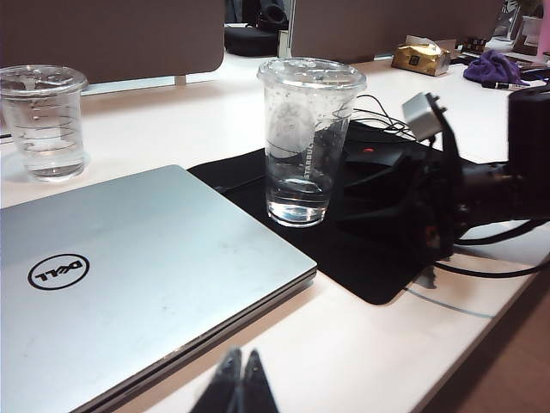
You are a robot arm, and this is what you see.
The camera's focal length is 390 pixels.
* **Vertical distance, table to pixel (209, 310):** 2 cm
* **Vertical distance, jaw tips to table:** 14 cm
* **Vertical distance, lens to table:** 23 cm
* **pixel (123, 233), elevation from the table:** 2 cm
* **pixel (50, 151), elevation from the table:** 4 cm
